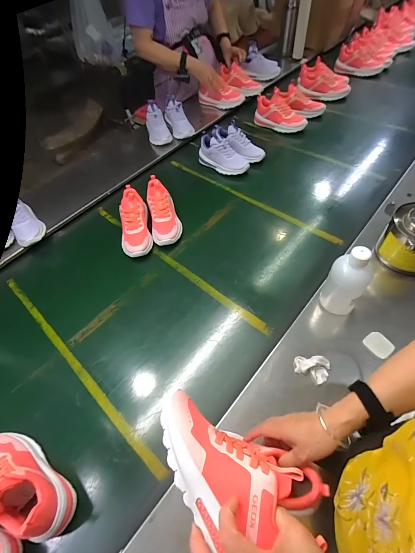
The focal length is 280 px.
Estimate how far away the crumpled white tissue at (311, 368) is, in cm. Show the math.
Edges: (293, 369), (330, 369)
Physical span ≈ 7.3 cm
Span in pixels = 330 - 293 = 37 px
Depth = focal length · physical span / span in pixels = 280 · 7.3 / 37 = 55.2 cm
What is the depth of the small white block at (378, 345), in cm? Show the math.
Edges: (367, 334), (390, 355)
Physical span ≈ 6.4 cm
Span in pixels = √((390 - 367)² + (355 - 334)²) = 31 px
Depth = focal length · physical span / span in pixels = 280 · 6.4 / 31 = 57.8 cm
